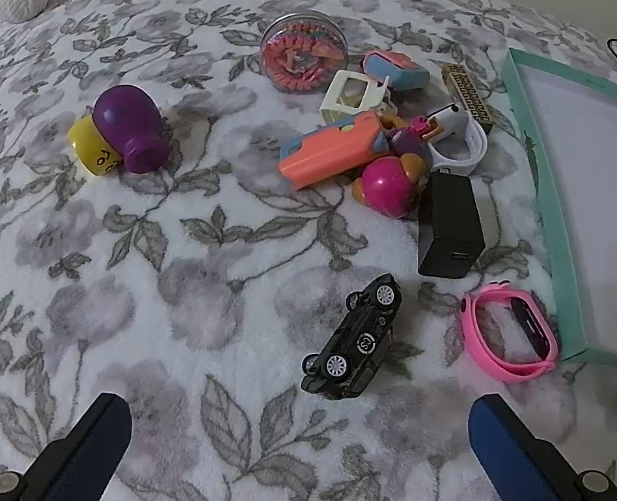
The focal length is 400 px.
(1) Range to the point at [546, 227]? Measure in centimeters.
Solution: 25.3 centimeters
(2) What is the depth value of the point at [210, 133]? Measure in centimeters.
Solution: 30.1 centimeters
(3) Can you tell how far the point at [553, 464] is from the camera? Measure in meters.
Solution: 0.067 meters
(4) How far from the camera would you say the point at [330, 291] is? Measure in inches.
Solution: 9.3 inches
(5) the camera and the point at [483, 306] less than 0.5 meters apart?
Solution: yes
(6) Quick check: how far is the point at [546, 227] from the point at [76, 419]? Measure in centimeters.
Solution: 33.8 centimeters
